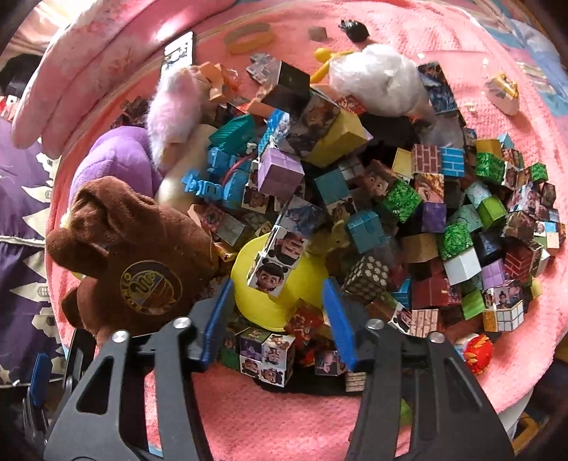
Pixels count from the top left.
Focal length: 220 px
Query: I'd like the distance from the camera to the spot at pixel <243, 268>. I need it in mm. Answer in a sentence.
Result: The camera is separated from the spot at pixel <243, 268> by 174 millimeters.
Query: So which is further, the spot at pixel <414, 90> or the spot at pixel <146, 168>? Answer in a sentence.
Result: Comparing how far the spot at pixel <414, 90> and the spot at pixel <146, 168> are from the camera, the farther is the spot at pixel <146, 168>.
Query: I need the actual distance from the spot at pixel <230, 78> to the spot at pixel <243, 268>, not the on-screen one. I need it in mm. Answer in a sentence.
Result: The distance separating the spot at pixel <230, 78> and the spot at pixel <243, 268> is roughly 253 millimeters.
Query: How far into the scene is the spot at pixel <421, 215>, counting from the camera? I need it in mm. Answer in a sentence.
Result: The depth of the spot at pixel <421, 215> is 128 millimeters.
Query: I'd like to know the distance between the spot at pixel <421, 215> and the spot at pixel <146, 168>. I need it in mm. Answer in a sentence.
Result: The actual distance between the spot at pixel <421, 215> and the spot at pixel <146, 168> is close to 252 millimeters.
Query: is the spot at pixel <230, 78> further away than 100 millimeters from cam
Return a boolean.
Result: True
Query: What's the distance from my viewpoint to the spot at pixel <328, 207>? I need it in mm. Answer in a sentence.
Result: The range from the camera to the spot at pixel <328, 207> is 149 millimeters.
